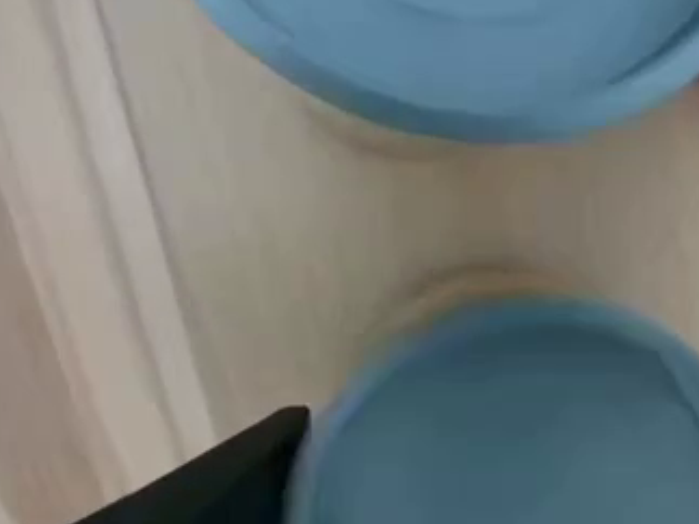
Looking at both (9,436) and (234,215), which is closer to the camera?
(234,215)

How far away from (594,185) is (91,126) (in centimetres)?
12.5

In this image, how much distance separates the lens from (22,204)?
0.633 ft

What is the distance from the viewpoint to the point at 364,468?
0.311 feet

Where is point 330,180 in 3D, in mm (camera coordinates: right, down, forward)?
(-3, -16, 146)

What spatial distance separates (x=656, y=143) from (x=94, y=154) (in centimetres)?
13.7

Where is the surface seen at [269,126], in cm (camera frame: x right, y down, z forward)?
(-1.5, -2.6, 14.5)

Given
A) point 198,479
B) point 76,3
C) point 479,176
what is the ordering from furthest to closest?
point 76,3, point 479,176, point 198,479

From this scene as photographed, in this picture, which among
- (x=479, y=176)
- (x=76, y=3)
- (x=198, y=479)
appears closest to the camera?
(x=198, y=479)

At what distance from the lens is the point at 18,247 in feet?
0.637

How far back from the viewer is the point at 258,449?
0.089 meters

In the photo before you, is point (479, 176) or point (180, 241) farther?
point (180, 241)

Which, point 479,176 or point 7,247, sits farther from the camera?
point 7,247

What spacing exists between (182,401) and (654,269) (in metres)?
0.128

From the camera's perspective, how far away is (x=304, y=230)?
0.147 meters

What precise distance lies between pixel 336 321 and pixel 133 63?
0.290 ft

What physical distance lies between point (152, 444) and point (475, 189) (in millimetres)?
116

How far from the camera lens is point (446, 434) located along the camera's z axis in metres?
0.094

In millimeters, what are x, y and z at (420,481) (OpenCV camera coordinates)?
(10, 30, 94)

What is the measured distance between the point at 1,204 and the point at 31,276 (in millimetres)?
19

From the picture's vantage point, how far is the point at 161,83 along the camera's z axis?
0.620 feet

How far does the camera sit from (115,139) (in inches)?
7.50

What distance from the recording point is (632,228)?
5.74 inches
